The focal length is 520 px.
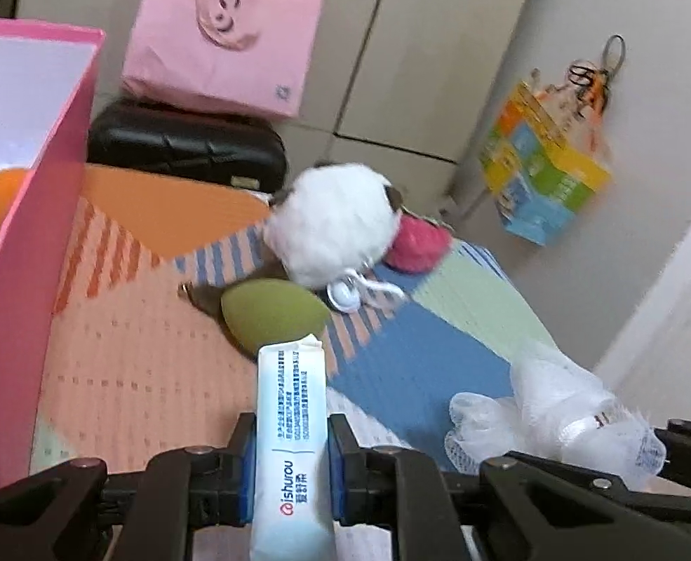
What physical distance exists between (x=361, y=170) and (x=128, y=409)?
19.5 cm

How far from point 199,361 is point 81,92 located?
14.1 cm

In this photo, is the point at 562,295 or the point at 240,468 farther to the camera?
the point at 562,295

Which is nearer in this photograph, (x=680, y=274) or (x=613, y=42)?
(x=680, y=274)

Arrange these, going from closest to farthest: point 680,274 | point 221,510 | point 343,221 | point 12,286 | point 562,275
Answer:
1. point 221,510
2. point 12,286
3. point 343,221
4. point 680,274
5. point 562,275

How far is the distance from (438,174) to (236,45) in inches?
25.05

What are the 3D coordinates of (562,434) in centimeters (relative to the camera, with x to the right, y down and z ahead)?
(8.2, 5.6, 17.9)

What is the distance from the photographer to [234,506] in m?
0.10

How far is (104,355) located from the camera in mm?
222

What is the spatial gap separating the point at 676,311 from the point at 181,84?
0.92m

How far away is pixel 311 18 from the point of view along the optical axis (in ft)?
2.83

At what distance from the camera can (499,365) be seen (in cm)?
33.3

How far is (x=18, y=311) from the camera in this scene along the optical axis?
0.13 meters

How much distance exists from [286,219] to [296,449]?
0.654 feet

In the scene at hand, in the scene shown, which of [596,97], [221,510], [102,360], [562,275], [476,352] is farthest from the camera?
[562,275]

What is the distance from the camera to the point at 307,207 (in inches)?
11.95

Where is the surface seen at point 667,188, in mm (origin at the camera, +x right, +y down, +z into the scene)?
(516, -149, 712)

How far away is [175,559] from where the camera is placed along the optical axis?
0.06m

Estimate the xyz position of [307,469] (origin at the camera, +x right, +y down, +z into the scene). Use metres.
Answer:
(-0.009, 0.047, 0.124)

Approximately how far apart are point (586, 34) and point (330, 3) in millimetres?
529

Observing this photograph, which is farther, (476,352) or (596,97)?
(596,97)

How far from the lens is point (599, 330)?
2.686ft

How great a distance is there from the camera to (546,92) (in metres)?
0.89
